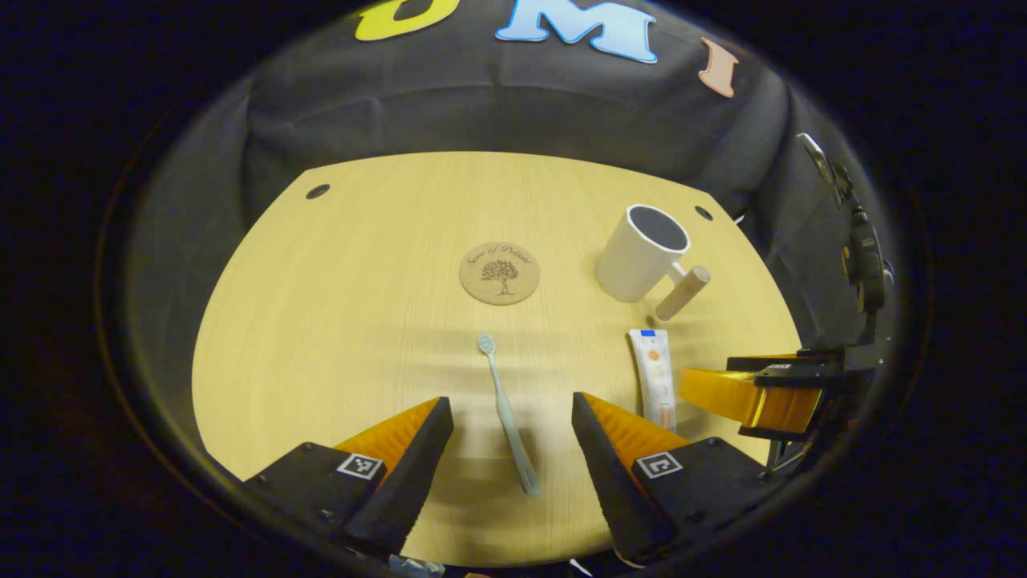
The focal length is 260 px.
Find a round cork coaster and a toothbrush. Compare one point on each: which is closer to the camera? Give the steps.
Round cork coaster: at (501, 271), depth ≈ 29.1 cm
Toothbrush: at (486, 343), depth ≈ 23.8 cm
Comparison: 23.8 < 29.1
Answer: toothbrush
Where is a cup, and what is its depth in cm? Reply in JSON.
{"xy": [647, 246], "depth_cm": 21.4}
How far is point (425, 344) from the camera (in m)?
0.23
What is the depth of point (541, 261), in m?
0.31
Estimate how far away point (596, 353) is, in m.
0.25
